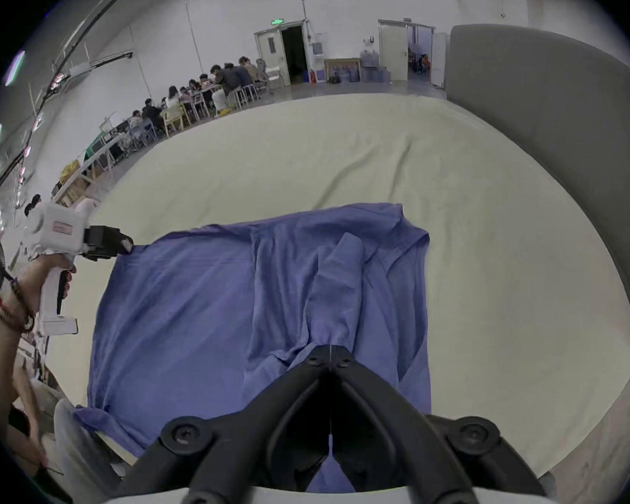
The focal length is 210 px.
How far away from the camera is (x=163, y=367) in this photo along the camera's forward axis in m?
0.198

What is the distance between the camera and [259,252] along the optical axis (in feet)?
0.894

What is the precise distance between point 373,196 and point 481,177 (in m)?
0.270

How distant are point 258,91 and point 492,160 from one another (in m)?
5.895

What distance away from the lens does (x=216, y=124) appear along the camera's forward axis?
37.66 inches

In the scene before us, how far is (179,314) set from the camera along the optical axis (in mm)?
243

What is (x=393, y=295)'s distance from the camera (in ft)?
0.678

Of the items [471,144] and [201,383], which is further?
[471,144]

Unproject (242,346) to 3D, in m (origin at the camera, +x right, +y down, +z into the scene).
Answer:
(-0.061, 0.077, 0.155)

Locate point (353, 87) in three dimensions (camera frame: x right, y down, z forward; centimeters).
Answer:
(89.1, -420.2, 420.4)

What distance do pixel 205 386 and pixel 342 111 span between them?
34.61 inches

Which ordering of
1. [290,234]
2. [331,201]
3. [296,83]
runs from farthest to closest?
[296,83] > [331,201] > [290,234]

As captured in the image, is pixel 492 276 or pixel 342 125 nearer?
pixel 492 276

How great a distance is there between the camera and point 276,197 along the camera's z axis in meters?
0.361

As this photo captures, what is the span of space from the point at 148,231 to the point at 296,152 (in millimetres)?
399

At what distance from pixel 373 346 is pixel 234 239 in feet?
0.837

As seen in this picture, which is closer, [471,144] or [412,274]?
[412,274]

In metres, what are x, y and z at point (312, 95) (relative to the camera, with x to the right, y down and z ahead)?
(-0.125, -3.442, 3.814)

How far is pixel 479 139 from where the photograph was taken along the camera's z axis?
1.527 feet

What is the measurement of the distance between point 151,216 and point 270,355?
1.658 feet

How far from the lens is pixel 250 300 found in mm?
198

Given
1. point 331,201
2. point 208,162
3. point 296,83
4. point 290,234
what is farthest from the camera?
point 296,83

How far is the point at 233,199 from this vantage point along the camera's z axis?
384 mm
